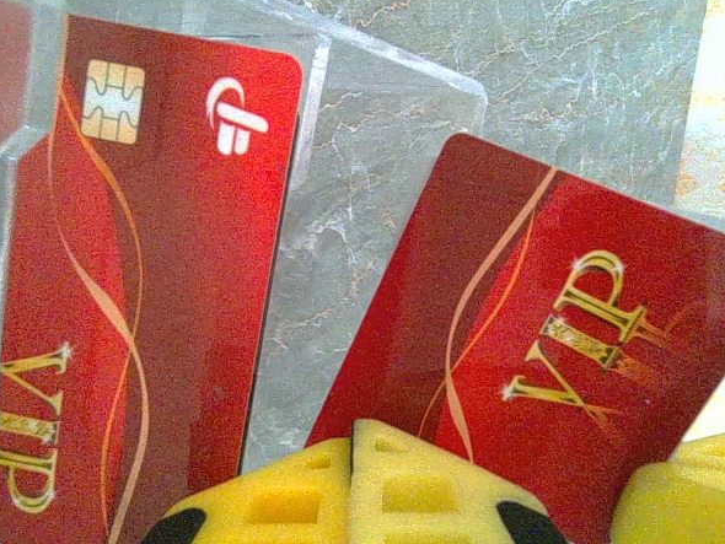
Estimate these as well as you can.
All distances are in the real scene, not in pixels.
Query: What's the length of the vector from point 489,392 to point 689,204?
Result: Around 456 mm.
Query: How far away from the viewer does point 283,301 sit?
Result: Around 145 mm.
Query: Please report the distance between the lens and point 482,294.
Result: Around 82 mm.
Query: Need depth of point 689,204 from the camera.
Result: Around 439 mm.
